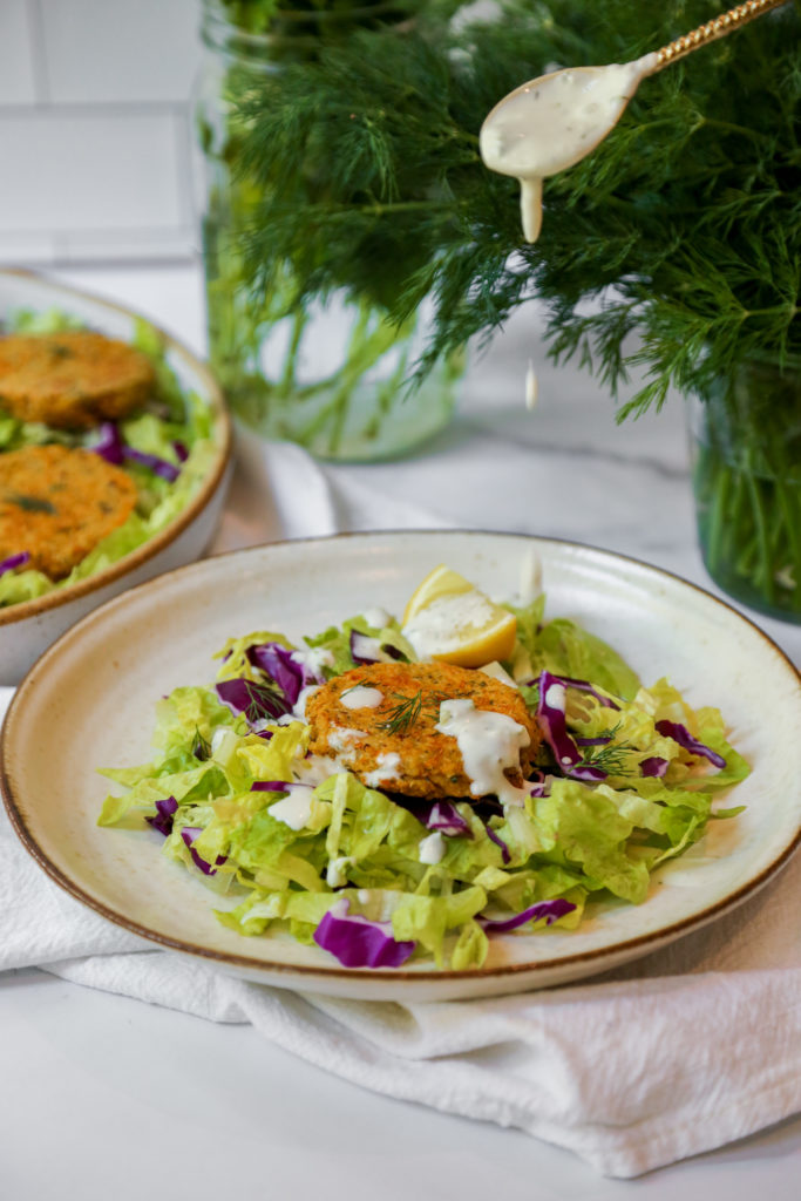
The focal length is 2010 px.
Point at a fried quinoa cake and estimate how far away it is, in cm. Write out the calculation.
Position in the image: (409, 726)
Opposite edges: (309, 720), (537, 731)
Span in the image = sqrt((537 - 309)^2 + (731 - 720)^2) = 228 px
Real span ≈ 7.1 cm
Distance from the camera = focal length * real span / span in the image = 2010 * 7.1 / 228 = 62.6 cm
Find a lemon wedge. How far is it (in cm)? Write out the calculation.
Position in the image: (457, 622)
Opposite edges: (411, 597), (513, 650)
Span in the image = sqrt((513 - 411)^2 + (650 - 597)^2) = 115 px
Real span ≈ 4.0 cm
Distance from the camera = focal length * real span / span in the image = 2010 * 4.0 / 115 = 69.9 cm
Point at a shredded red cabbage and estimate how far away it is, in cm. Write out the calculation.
Position in the image: (360, 941)
Opposite edges: (319, 923), (406, 958)
Span in the image = sqrt((406 - 319)^2 + (958 - 923)^2) = 94 px
Real span ≈ 2.7 cm
Distance from the camera = focal length * real span / span in the image = 2010 * 2.7 / 94 = 57.7 cm
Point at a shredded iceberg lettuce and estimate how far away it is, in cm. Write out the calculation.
Position in the image: (378, 839)
Opposite edges: (99, 819), (747, 771)
Span in the image = sqrt((747 - 99)^2 + (819 - 771)^2) = 650 px
Real span ≈ 19.8 cm
Distance from the camera = focal length * real span / span in the image = 2010 * 19.8 / 650 = 61.2 cm
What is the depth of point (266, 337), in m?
0.89
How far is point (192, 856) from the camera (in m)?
0.62
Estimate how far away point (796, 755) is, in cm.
64.8
